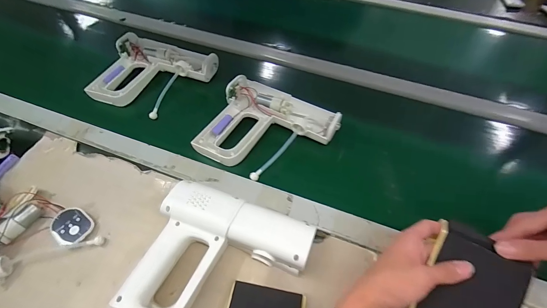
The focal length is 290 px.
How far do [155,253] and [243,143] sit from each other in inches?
8.92

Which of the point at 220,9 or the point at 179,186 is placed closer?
the point at 179,186

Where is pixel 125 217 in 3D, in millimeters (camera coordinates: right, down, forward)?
(-224, 96, 429)

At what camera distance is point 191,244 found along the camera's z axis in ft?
1.235

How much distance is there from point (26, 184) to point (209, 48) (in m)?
0.487

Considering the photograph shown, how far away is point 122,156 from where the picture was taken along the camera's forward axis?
0.478 meters

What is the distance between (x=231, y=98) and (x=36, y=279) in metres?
0.402

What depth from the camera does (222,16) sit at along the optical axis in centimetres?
114.4

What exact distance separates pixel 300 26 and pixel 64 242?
103.9cm

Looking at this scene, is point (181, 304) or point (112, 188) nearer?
point (181, 304)

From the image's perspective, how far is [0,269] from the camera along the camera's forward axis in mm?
387

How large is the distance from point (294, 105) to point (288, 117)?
0.025m

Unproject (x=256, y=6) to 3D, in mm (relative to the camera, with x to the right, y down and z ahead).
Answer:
(-66, -574, 1114)

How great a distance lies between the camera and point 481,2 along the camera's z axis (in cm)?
84.9

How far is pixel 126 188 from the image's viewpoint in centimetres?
44.7

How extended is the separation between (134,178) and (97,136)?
14.5 cm

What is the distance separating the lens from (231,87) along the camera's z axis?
0.543m

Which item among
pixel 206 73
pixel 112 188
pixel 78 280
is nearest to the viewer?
pixel 78 280

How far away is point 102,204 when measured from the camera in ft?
1.470

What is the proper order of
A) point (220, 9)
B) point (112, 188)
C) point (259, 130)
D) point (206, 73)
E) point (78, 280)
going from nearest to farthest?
point (78, 280) → point (112, 188) → point (259, 130) → point (206, 73) → point (220, 9)

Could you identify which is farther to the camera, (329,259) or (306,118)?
(306,118)

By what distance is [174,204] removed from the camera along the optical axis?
0.387 m

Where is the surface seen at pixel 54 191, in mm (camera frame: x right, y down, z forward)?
(-366, 62, 476)
